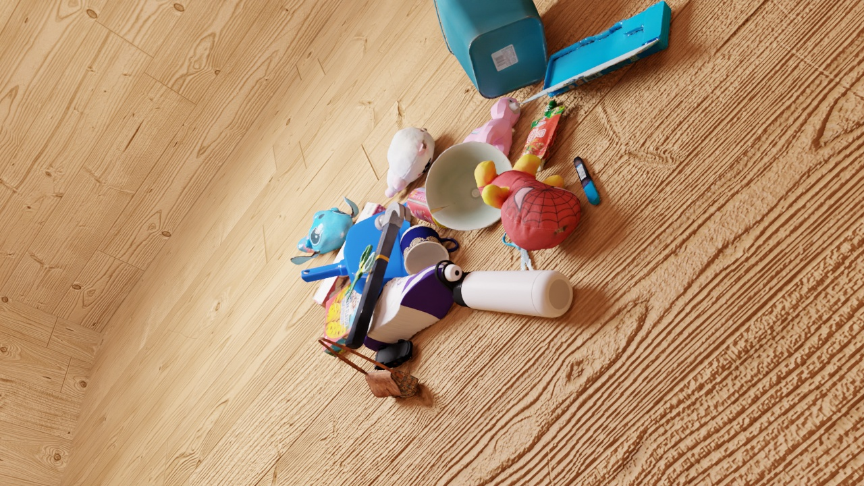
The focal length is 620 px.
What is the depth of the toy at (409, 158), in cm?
143.3
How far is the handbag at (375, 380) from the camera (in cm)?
105.6
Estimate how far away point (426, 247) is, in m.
1.165
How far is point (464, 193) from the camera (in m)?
1.146
